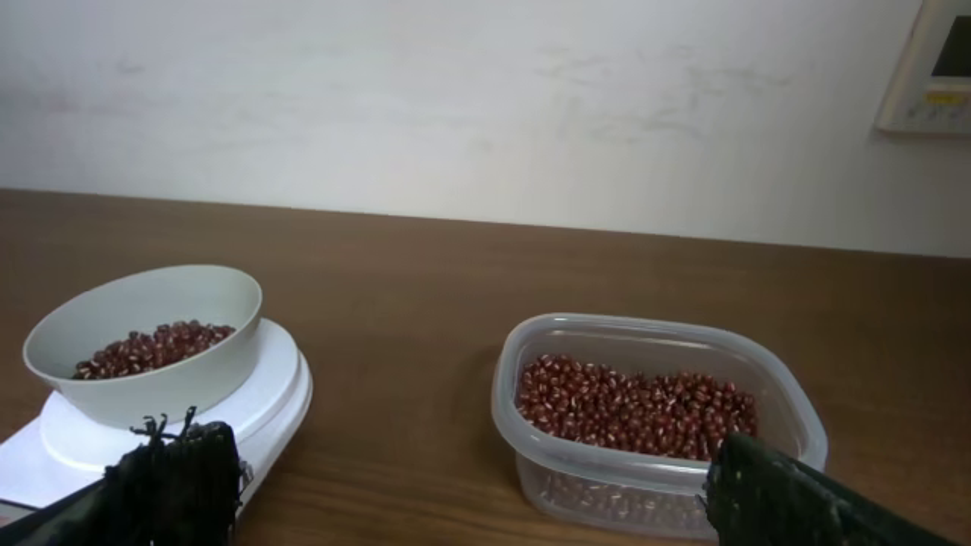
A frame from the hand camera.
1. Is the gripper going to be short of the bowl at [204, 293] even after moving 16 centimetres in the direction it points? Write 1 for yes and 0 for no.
1
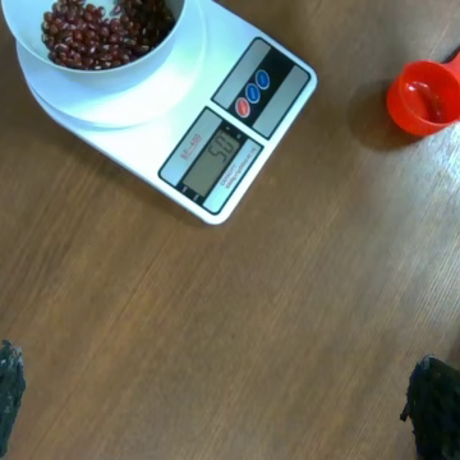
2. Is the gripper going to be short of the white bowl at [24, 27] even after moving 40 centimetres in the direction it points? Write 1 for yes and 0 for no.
0
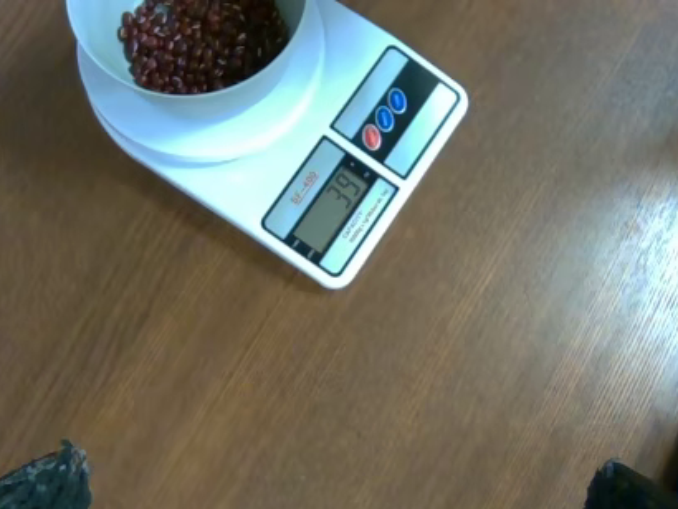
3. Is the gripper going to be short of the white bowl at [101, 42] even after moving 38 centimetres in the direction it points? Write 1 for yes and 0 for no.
0
